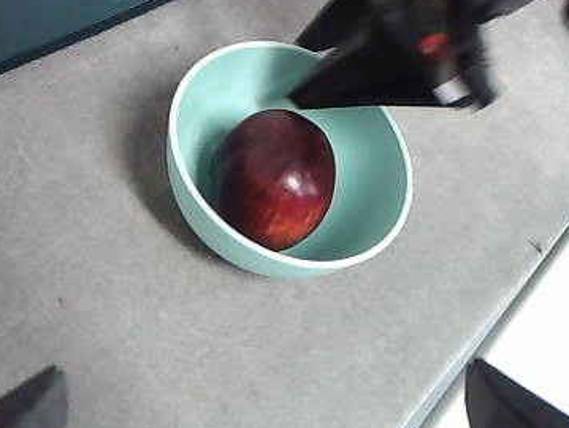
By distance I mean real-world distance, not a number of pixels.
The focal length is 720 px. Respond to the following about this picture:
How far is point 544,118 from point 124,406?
0.35 m

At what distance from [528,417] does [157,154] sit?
288 mm

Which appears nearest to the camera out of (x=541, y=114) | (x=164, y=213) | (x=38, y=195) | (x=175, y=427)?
(x=175, y=427)

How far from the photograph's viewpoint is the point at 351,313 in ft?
1.20

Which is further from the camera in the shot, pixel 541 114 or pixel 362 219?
pixel 541 114

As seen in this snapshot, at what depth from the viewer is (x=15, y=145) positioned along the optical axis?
334 millimetres

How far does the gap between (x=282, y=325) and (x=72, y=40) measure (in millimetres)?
182

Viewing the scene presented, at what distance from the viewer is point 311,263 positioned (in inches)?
11.94

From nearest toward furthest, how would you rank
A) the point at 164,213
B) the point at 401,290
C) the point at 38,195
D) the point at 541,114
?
the point at 38,195, the point at 164,213, the point at 401,290, the point at 541,114

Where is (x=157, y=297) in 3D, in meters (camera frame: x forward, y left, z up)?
(0.328, 0.058, -0.038)

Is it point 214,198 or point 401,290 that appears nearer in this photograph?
point 214,198

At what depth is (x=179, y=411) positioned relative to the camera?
0.31 metres

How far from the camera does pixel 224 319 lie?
0.34 meters

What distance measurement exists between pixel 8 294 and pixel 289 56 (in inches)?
6.83

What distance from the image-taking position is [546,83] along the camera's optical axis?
0.52m

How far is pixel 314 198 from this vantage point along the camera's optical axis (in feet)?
1.07

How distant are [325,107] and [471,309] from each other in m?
0.14

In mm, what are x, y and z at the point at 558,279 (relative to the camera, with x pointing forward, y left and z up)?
(431, -162, -39)

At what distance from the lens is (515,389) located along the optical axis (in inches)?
4.31

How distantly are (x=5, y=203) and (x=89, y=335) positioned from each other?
0.233 ft

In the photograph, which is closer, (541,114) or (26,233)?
(26,233)

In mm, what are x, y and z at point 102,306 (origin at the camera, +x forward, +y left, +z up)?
(316, 80, -41)

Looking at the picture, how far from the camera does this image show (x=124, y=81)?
1.231 feet
